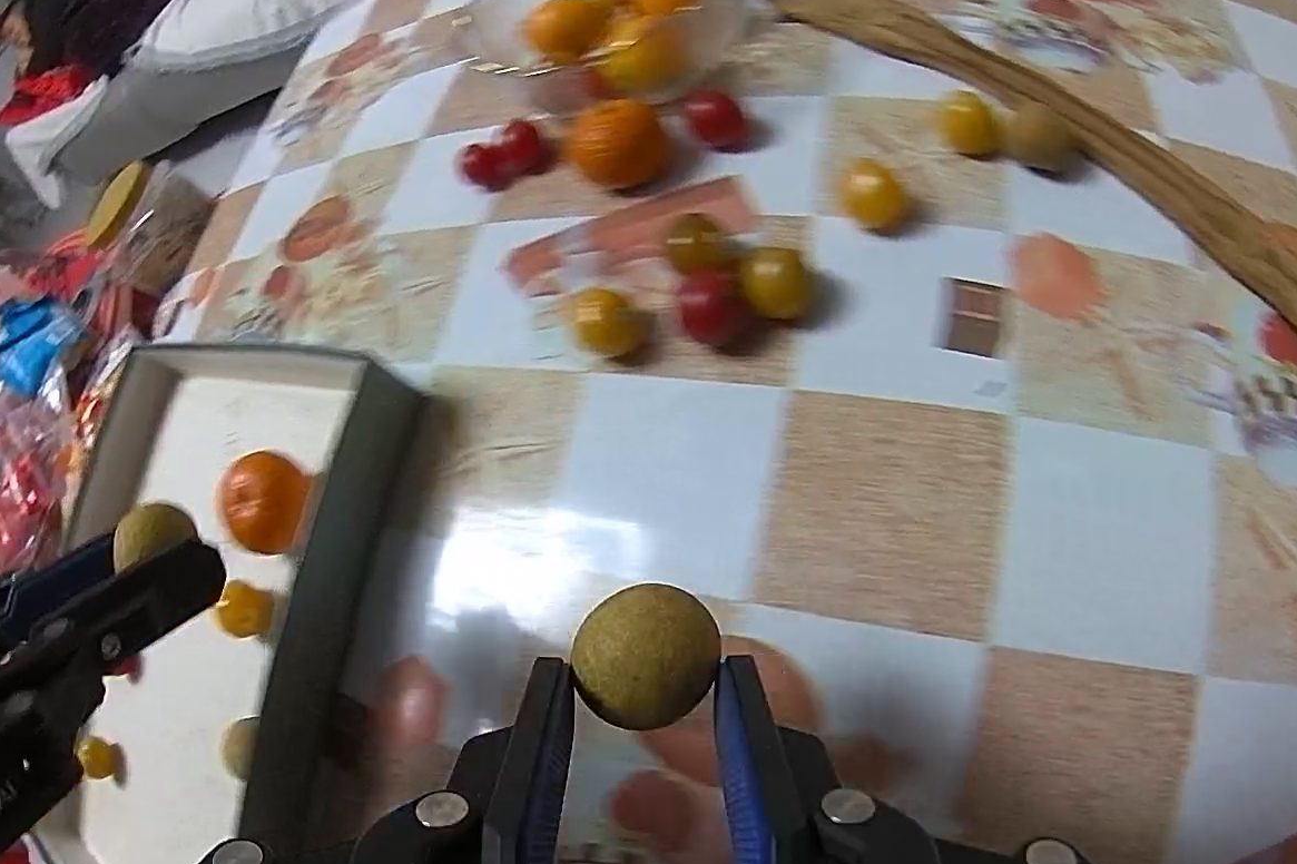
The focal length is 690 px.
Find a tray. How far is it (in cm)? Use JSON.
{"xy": [189, 408], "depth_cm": 30.0}
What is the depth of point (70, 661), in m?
0.103
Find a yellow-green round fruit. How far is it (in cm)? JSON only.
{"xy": [146, 528], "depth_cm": 14.0}
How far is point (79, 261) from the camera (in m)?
0.664
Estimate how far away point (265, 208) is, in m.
0.335
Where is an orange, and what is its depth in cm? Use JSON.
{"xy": [616, 146], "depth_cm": 21.4}
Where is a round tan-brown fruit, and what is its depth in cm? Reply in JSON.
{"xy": [647, 649], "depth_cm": 11.3}
